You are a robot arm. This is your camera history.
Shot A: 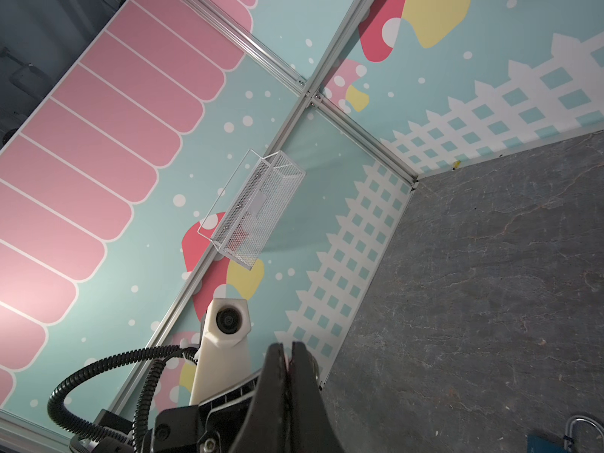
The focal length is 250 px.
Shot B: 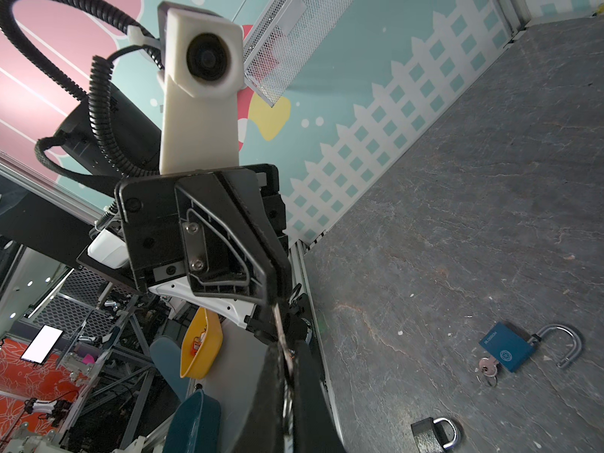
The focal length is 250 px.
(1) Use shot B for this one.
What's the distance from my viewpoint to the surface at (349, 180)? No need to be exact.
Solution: about 74 centimetres
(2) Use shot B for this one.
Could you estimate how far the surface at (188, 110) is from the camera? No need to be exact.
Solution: about 13 centimetres
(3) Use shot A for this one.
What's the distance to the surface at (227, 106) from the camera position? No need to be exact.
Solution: about 69 centimetres
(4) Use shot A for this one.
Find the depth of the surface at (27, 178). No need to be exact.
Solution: about 55 centimetres
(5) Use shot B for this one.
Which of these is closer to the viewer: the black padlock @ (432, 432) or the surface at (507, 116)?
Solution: the black padlock @ (432, 432)
